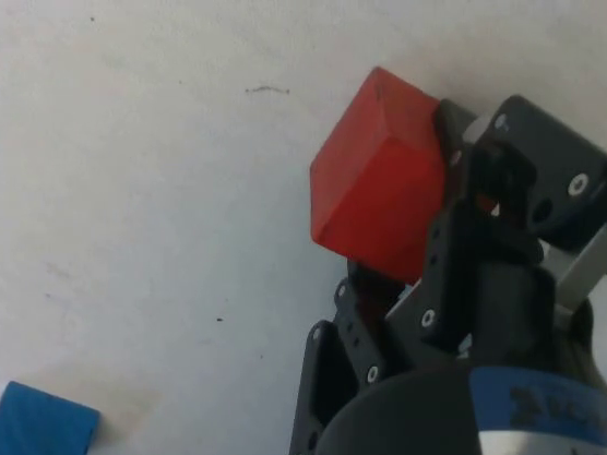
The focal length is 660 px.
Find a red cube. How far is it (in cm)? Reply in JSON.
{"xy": [373, 180], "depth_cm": 21.3}
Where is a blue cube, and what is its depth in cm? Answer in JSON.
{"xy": [35, 450], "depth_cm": 33.1}
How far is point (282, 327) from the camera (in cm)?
32.9
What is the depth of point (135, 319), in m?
0.32
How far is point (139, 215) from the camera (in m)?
0.28
